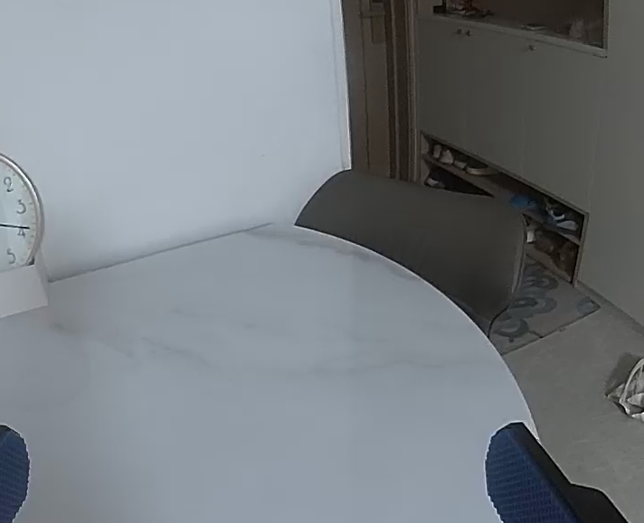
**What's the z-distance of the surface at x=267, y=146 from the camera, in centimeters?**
Approximately 106.3 centimeters.

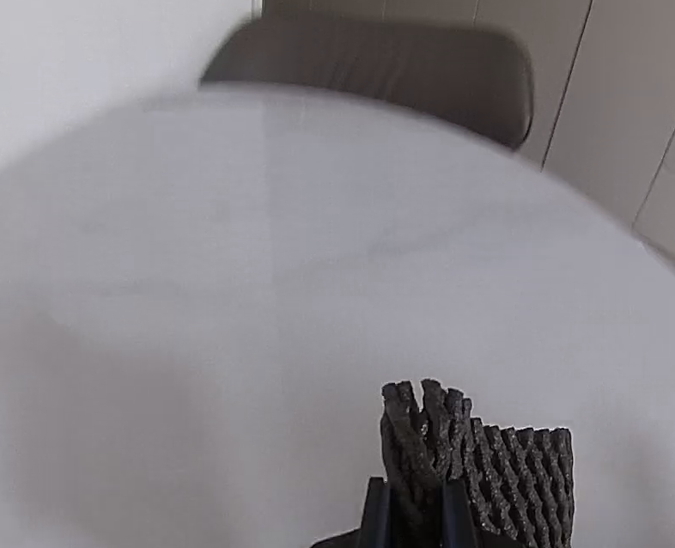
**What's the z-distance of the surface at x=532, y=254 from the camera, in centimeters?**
Approximately 42.8 centimeters.

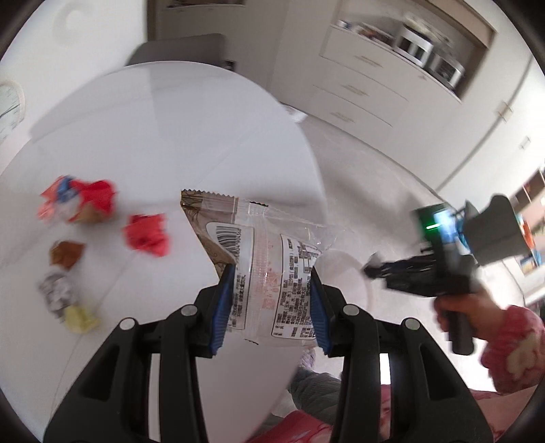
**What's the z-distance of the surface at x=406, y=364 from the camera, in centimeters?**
Approximately 4.7 centimeters.

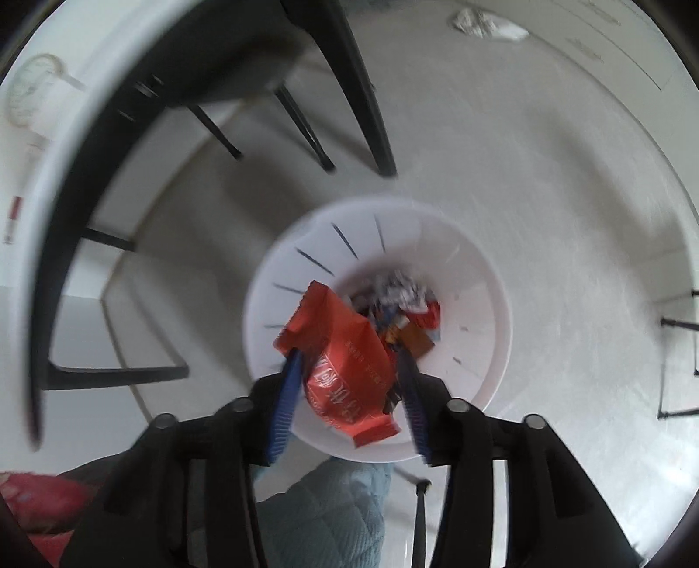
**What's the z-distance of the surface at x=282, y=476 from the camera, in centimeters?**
Approximately 78.5 centimeters.

